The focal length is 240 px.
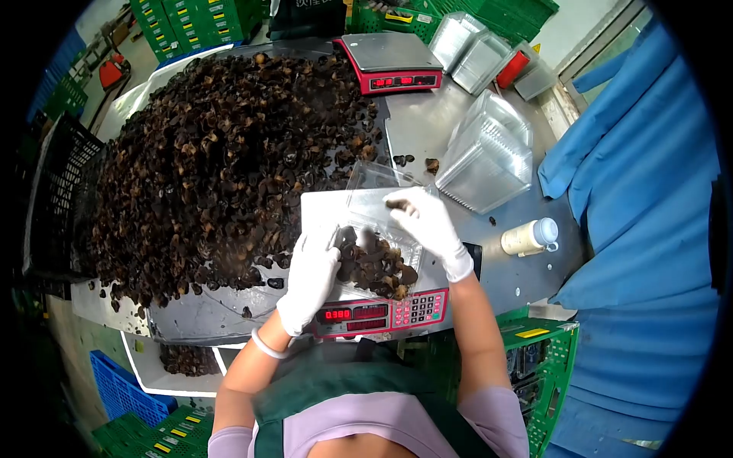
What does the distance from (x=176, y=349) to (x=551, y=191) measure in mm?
1811

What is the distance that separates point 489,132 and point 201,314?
2.828 ft

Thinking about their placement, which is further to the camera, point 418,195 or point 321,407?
point 418,195

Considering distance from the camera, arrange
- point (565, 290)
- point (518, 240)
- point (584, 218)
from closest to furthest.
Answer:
point (518, 240) < point (565, 290) < point (584, 218)

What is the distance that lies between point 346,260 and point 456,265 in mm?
190

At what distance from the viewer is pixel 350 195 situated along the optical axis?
0.480m

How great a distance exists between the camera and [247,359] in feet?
0.955

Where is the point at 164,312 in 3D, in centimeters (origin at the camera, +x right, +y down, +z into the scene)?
(-57.7, 22.2, 45.2)

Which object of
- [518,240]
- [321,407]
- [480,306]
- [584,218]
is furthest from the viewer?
[584,218]

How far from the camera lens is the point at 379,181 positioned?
1.955 feet

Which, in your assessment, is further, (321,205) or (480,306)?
(321,205)

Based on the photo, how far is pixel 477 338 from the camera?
1.086ft

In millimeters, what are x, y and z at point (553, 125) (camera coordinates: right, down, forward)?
(957, -566, 830)

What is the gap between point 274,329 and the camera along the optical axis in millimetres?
313

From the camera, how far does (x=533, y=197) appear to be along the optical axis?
69.5cm

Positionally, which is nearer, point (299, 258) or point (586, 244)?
point (299, 258)

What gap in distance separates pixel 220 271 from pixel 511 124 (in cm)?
84.6

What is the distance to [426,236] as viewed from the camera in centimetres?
34.1

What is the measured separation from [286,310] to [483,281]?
0.520m

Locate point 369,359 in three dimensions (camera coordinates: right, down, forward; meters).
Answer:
(0.003, 0.235, 0.401)

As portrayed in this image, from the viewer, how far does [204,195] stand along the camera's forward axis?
0.458 m

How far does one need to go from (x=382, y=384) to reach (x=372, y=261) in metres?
0.218

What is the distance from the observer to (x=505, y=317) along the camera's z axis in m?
0.726
